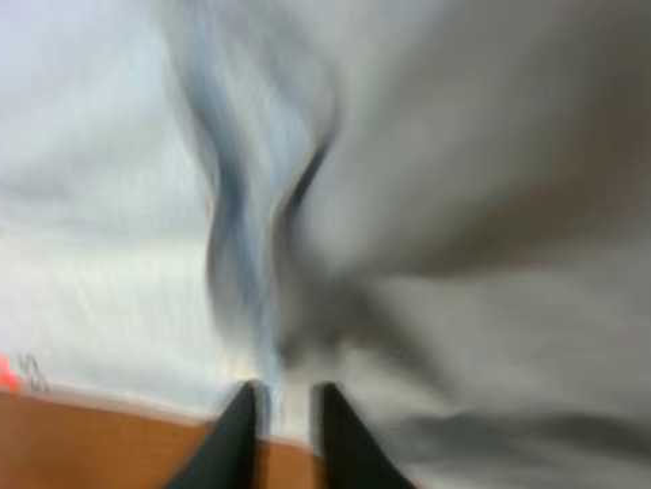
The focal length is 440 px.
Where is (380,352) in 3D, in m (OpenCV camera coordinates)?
(0.017, 0.034, 0.140)

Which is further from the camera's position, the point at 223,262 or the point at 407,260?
the point at 223,262

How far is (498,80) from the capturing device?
0.098m

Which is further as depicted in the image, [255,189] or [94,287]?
[94,287]

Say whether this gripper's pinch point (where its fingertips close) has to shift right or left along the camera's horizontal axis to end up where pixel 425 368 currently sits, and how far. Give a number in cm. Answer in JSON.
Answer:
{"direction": "right", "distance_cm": 3.8}

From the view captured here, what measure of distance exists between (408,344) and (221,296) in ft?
0.213

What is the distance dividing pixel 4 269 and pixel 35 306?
0.022 metres

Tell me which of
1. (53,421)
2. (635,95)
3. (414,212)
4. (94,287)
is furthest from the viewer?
(53,421)

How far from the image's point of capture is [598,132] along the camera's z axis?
0.096 metres

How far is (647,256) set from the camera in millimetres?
103

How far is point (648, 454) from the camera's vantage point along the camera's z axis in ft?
0.409

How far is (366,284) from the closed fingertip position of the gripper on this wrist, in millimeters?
47

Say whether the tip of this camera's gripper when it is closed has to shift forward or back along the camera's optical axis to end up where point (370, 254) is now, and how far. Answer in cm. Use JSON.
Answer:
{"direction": "forward", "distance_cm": 3.1}

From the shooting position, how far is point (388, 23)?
3.90 inches

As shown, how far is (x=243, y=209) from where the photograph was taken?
13.4cm

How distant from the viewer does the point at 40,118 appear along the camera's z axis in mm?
145

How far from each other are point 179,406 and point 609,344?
0.162 meters

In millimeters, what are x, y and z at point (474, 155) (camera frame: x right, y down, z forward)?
(34, -21, 106)

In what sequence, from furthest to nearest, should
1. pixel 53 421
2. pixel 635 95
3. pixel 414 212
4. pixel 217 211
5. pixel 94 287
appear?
1. pixel 53 421
2. pixel 94 287
3. pixel 217 211
4. pixel 414 212
5. pixel 635 95

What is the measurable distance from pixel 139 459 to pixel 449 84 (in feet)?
0.770

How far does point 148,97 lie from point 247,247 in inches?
2.15

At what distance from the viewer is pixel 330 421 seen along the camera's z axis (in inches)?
2.89

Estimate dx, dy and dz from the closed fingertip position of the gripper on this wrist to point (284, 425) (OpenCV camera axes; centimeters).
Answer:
(-0.8, 3.6, 7.6)

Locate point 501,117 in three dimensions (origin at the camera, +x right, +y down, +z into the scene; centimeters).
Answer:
(3.9, -2.8, 10.0)

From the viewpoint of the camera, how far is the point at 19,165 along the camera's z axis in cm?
15.8

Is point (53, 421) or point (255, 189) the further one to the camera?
point (53, 421)

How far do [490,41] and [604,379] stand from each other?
0.293 feet
